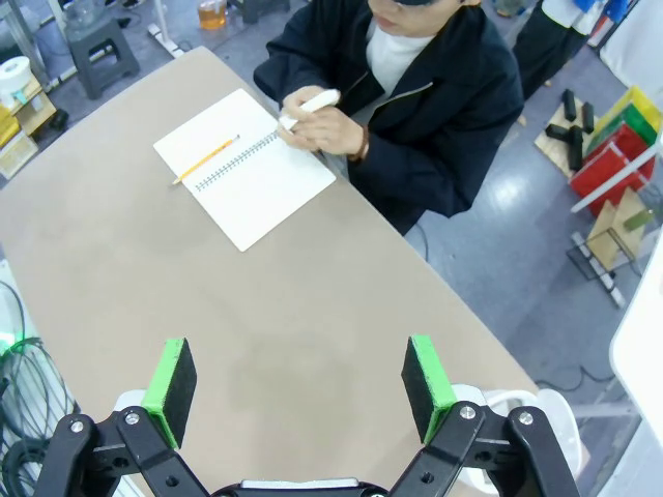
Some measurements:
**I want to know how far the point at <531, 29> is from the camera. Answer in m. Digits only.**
1.26

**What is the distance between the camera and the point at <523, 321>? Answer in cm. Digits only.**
155

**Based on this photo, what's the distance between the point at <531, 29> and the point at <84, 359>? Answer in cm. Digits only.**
188

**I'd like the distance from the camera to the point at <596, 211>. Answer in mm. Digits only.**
1745

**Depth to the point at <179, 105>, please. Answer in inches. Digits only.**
26

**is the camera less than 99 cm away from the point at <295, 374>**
yep

